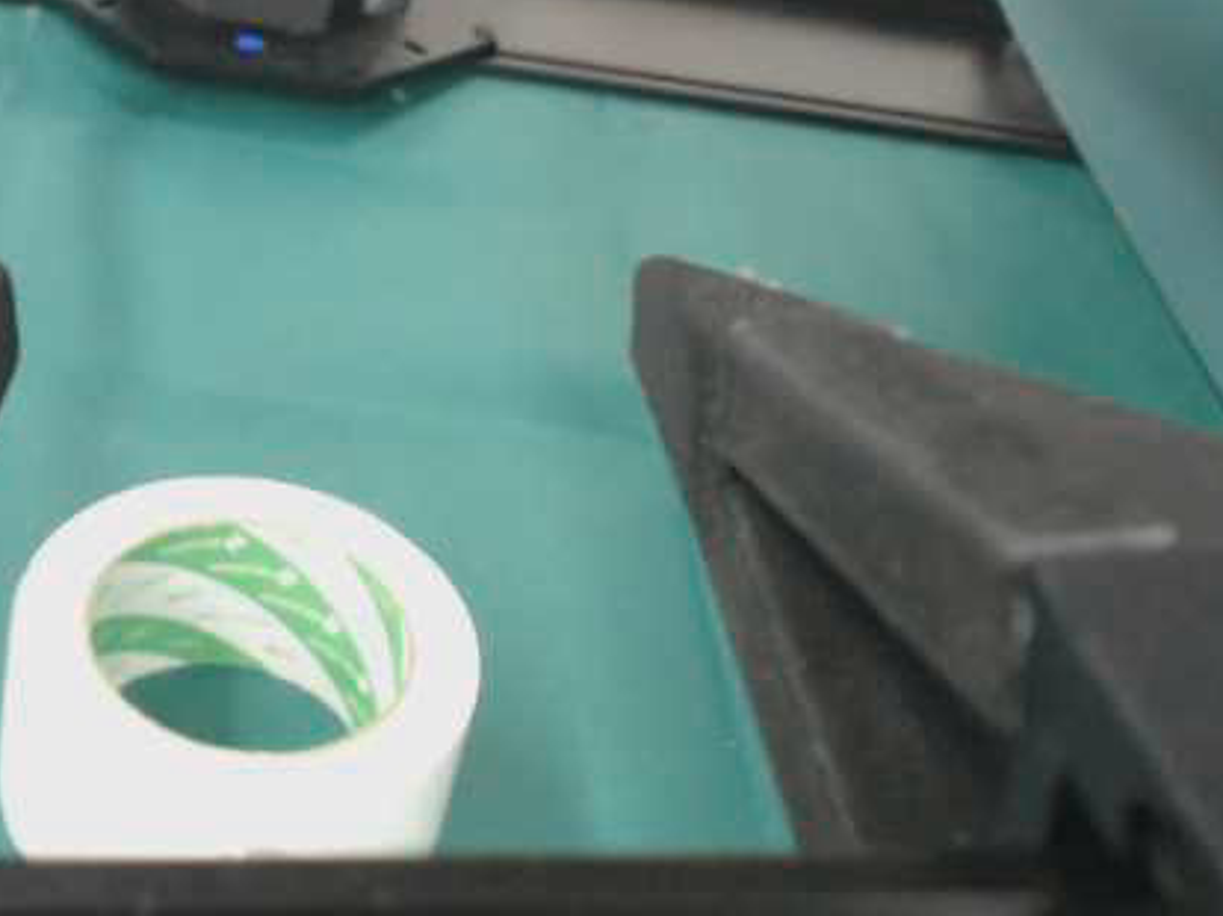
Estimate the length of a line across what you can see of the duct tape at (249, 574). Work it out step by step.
True span ~ 10.0 cm
Opposite edges: (7, 669), (477, 669)
Span in pixels = 477 - 7 = 470 px
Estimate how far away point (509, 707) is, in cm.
50.4
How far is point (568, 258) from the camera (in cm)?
70.6
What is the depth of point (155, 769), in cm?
37.9
